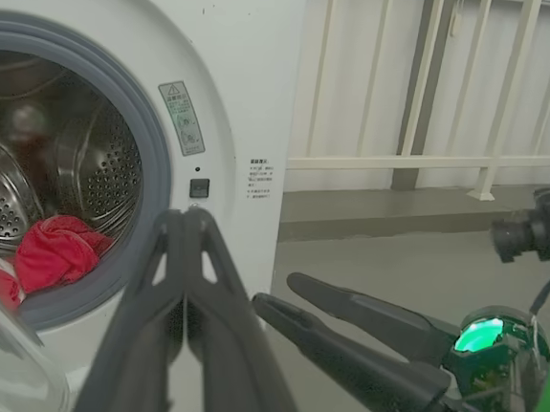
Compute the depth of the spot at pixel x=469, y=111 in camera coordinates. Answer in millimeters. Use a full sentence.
From the lens, the spot at pixel x=469, y=111 is about 1643 millimeters away.
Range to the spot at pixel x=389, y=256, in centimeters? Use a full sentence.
Relative to the camera, the spot at pixel x=389, y=256 sits at a depth of 148.8 centimeters.
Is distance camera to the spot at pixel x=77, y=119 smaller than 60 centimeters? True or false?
false
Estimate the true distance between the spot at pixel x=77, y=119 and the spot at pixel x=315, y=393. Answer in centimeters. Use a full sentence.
The segment joining the spot at pixel x=77, y=119 and the spot at pixel x=315, y=393 has a length of 65.1 centimeters.
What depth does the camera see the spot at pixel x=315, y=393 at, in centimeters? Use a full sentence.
From the viewpoint of this photo, the spot at pixel x=315, y=393 is 90.4 centimeters away.
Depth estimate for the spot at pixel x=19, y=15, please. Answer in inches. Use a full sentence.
The distance between the lens and the spot at pixel x=19, y=15 is 14.5 inches.
